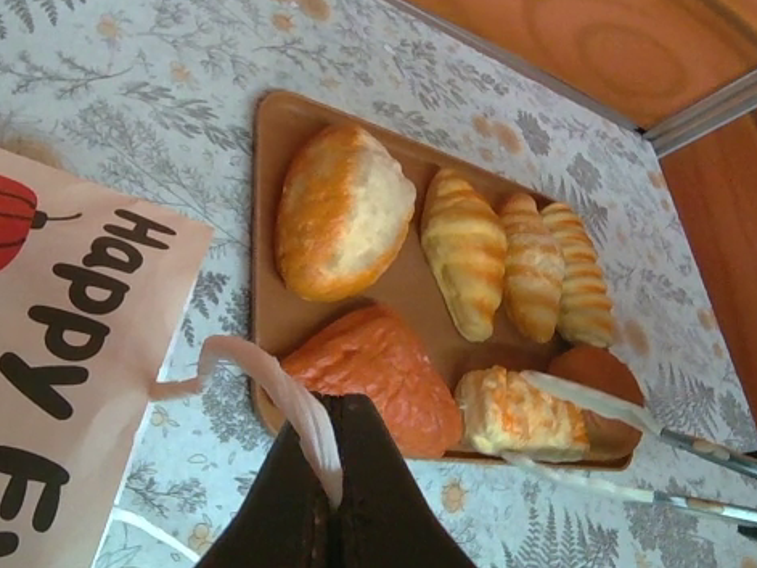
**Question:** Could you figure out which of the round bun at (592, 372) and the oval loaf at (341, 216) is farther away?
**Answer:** The farther one is the round bun.

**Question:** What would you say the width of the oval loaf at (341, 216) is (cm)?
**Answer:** About 9.2 cm across.

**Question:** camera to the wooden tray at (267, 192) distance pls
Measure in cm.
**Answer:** 44.7 cm, roughly.

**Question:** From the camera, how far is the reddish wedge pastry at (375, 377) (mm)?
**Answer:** Somewhere near 377 mm.

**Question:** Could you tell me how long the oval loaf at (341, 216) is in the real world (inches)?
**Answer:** Estimated 5.1 in.

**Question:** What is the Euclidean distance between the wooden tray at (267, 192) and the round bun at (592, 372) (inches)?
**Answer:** Roughly 12.1 in in a straight line.

